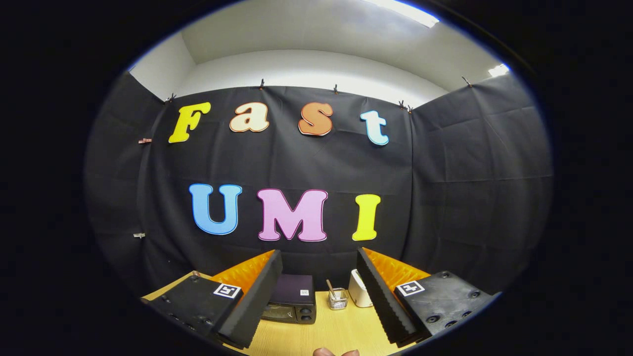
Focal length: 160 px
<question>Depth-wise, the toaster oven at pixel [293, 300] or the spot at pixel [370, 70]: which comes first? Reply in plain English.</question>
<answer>Comparing the toaster oven at pixel [293, 300] and the spot at pixel [370, 70], the smaller distance from the camera belongs to the toaster oven at pixel [293, 300].</answer>
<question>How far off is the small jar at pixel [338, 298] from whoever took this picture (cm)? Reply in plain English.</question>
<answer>The picture puts the small jar at pixel [338, 298] at a depth of 54.7 centimetres.</answer>
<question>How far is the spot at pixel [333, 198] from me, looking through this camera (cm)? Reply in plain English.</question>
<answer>The z-distance from the camera to the spot at pixel [333, 198] is 83.6 centimetres.</answer>
